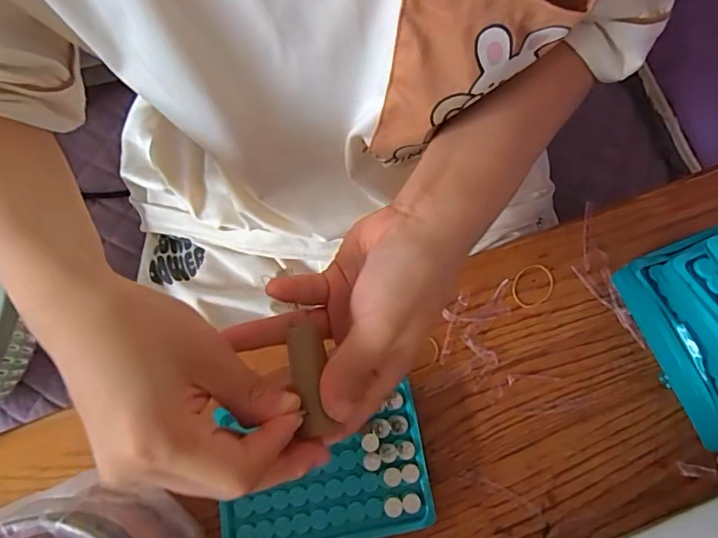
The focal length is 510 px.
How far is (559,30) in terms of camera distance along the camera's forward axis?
236 mm

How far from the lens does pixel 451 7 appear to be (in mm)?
218

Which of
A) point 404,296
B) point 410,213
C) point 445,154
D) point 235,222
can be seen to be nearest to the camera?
point 404,296

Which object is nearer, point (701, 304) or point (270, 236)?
point (701, 304)

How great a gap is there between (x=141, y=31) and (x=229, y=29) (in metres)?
0.040

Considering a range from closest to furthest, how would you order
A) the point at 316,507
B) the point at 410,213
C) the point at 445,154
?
the point at 410,213, the point at 445,154, the point at 316,507

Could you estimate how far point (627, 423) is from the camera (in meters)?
0.343

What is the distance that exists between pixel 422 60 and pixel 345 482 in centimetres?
25.5

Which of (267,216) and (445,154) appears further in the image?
(267,216)

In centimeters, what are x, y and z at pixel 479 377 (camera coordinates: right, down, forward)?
(8.6, 7.7, 35.6)

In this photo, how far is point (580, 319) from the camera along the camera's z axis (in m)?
0.365

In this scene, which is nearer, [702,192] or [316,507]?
[316,507]

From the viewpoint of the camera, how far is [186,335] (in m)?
0.213

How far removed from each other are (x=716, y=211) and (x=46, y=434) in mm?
517

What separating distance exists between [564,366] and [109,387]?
28.9 cm

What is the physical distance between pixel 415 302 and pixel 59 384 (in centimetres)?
40.4

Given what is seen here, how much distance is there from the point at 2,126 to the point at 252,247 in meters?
0.166

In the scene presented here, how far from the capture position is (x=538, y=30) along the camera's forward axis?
0.773 ft

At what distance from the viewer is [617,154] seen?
50.9cm

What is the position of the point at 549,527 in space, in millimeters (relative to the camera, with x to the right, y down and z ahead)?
(125, 169, 325)

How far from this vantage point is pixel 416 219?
24.1 centimetres

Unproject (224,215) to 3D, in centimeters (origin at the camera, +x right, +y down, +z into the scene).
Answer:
(-9.7, -3.9, 37.9)

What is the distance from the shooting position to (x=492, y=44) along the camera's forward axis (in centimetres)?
23.4
